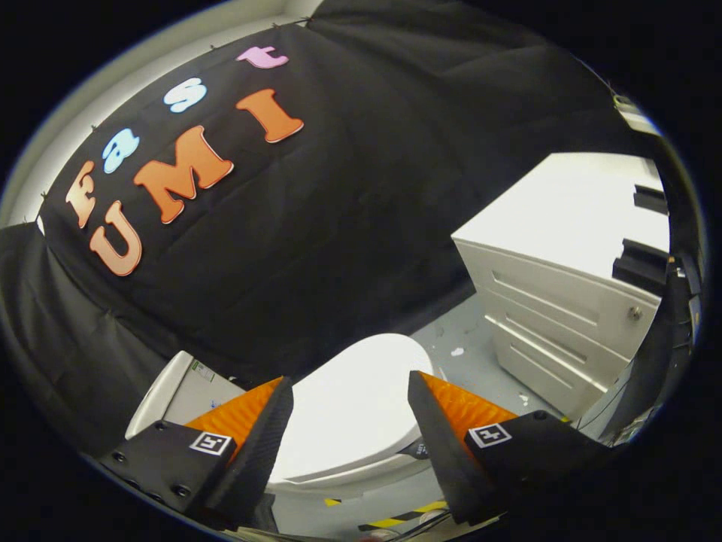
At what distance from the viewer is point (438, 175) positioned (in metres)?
1.10

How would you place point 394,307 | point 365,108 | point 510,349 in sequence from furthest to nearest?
point 394,307, point 365,108, point 510,349

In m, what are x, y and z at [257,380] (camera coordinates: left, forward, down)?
(0.598, 1.215, 0.730)

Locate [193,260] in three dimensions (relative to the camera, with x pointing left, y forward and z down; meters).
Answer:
(0.730, 0.902, -0.064)

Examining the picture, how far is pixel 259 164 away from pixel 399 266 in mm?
837

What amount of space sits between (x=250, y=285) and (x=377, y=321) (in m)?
0.67

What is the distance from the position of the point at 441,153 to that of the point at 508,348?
1.06 m

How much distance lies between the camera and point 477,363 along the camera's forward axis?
0.85 metres

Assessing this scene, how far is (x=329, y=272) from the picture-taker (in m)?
1.11

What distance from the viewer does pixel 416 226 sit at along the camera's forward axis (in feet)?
3.77

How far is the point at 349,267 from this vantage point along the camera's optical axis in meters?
1.13

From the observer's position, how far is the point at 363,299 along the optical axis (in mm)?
1205

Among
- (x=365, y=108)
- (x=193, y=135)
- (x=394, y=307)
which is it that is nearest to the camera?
(x=193, y=135)

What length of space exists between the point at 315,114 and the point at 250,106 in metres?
0.31

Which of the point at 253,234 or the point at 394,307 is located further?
the point at 394,307

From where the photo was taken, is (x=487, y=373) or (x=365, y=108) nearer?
(x=487, y=373)

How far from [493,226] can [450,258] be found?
2.907 feet

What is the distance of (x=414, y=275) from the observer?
1.24 metres

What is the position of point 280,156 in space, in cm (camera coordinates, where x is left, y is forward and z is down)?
(33.0, 89.3, -55.3)

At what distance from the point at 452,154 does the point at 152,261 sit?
157.1 centimetres

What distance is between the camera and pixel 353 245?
1.10m

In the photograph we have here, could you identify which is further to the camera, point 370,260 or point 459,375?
point 370,260

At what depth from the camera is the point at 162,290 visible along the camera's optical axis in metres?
0.89
